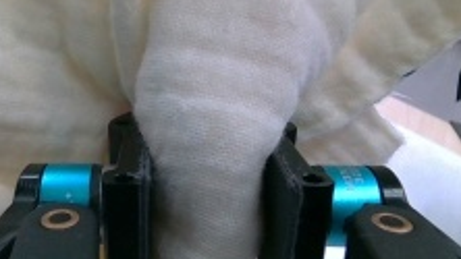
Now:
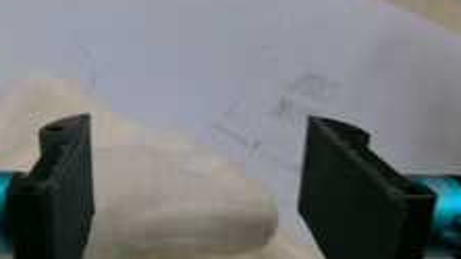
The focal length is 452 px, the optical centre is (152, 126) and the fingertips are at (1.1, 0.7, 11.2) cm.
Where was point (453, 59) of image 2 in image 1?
[438, 164]
